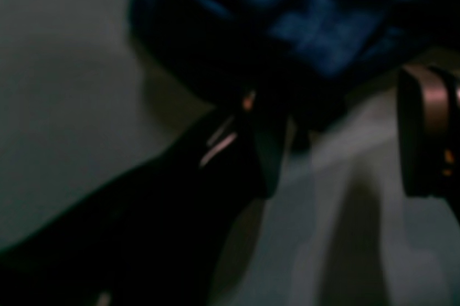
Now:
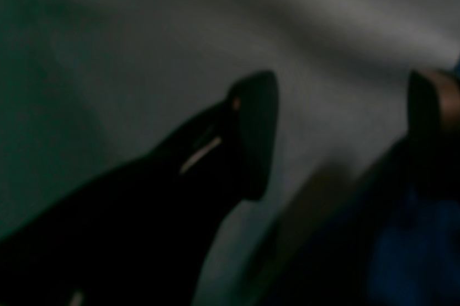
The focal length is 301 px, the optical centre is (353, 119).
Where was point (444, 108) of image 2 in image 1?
moved
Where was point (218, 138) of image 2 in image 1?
on the gripper
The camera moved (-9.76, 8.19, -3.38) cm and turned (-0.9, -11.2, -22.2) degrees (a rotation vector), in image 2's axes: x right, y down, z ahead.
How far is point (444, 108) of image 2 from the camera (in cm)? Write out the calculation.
Same point in image 1: it moved, so can't triangulate
Depth ≈ 8.1 cm
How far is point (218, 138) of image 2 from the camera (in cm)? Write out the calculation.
Same point in image 1: it moves with the camera, so can't triangulate
Depth ≈ 7.5 cm
